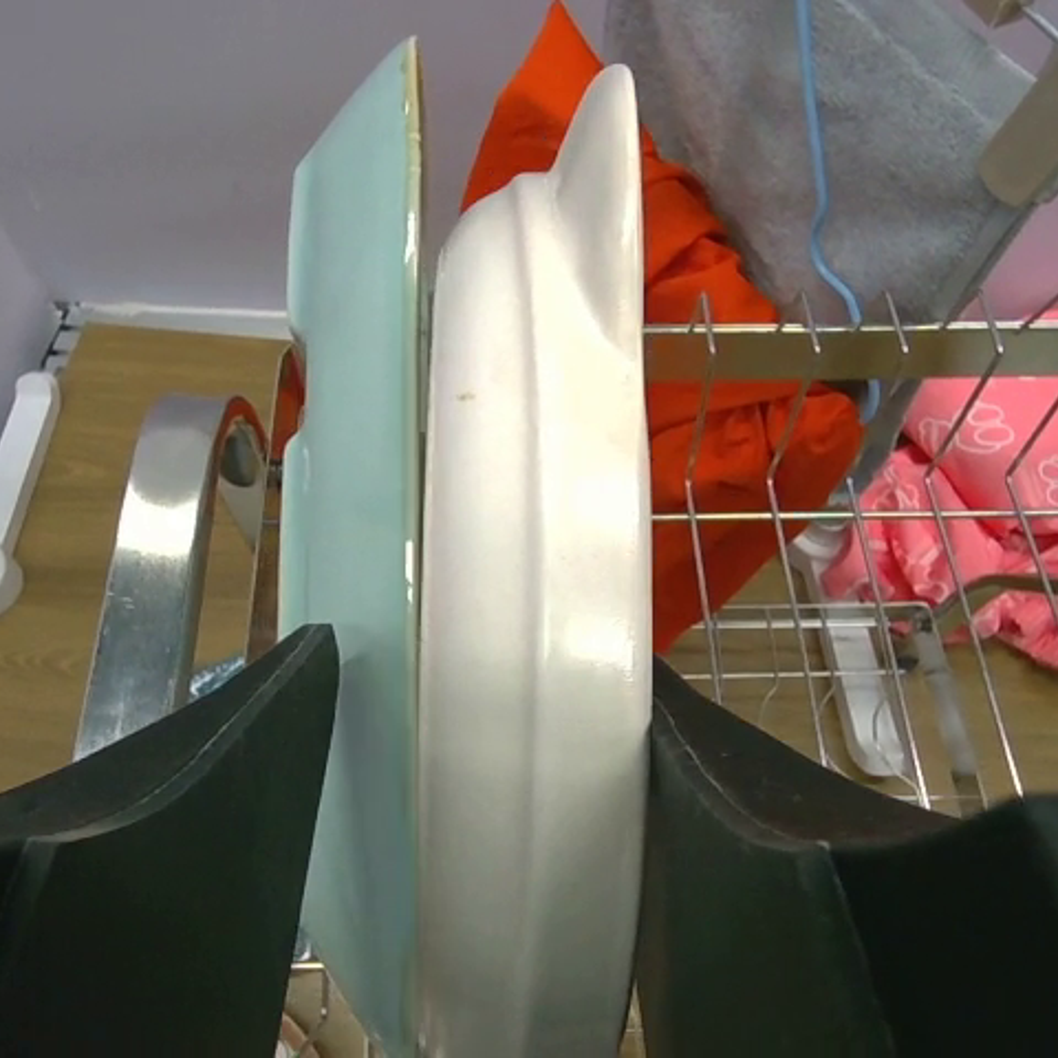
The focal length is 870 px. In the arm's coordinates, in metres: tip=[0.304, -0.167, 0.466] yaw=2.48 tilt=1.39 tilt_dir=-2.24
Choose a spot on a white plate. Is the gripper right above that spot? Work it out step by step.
White plate: pixel (534, 574)
Spot straight below the gripper: (462, 648)
Error right in the image ≈ 0.009 m
Error up in the image ≈ -0.011 m (measured in the arm's xy plane; from this camera angle, the point appears above the landing spot)
Image right, in the arm's axes = (cos(yaw), sin(yaw)) = (cos(2.48), sin(2.48)) = (-0.789, 0.614)
Image up, in the arm's axes = (-sin(yaw), cos(yaw)) = (-0.614, -0.789)
Move = error right × image right + error up × image up = 0.009 × (-0.789, 0.614) + (-0.011) × (-0.614, -0.789) = (0.000, 0.014) m
Target = tip + move = (0.304, -0.167) + (0.000, 0.014) = (0.304, -0.153) m
Length of the move = √(0.000² + 0.014²) = 0.014 m
Lined up (within 0.02 m)? 0.014 < 0.02, so yes
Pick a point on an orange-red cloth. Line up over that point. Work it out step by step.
Orange-red cloth: pixel (693, 263)
Spot straight below the gripper: (462, 648)
Error right in the image ≈ 0.096 m
Error up in the image ≈ 0.232 m
Image right, in the arm's axes = (cos(yaw), sin(yaw)) = (cos(2.48), sin(2.48)) = (-0.789, 0.614)
Image up, in the arm's axes = (-sin(yaw), cos(yaw)) = (-0.614, -0.789)
Move = error right × image right + error up × image up = 0.096 × (-0.789, 0.614) + 0.232 × (-0.614, -0.789) = (-0.218, -0.124) m
Target = tip + move = (0.304, -0.167) + (-0.218, -0.124) = (0.086, -0.291) m
Length of the move = √((-0.218)² + (-0.124)²) = 0.251 m
Lined up before moving (within 0.02 m)? 0.251 ≥ 0.02, so no
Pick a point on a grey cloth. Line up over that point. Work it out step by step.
Grey cloth: pixel (918, 89)
Spot straight below the gripper: (462, 648)
Error right in the image ≈ 0.136 m
Error up in the image ≈ 0.192 m
Image right, in the arm's axes = (cos(yaw), sin(yaw)) = (cos(2.48), sin(2.48)) = (-0.789, 0.614)
Image up, in the arm's axes = (-sin(yaw), cos(yaw)) = (-0.614, -0.789)
Move = error right × image right + error up × image up = 0.136 × (-0.789, 0.614) + 0.192 × (-0.614, -0.789) = (-0.225, -0.068) m
Target = tip + move = (0.304, -0.167) + (-0.225, -0.068) = (0.079, -0.235) m
Length of the move = √((-0.225)² + (-0.068)²) = 0.235 m
Lined up before moving (within 0.02 m)? 0.235 ≥ 0.02, so no
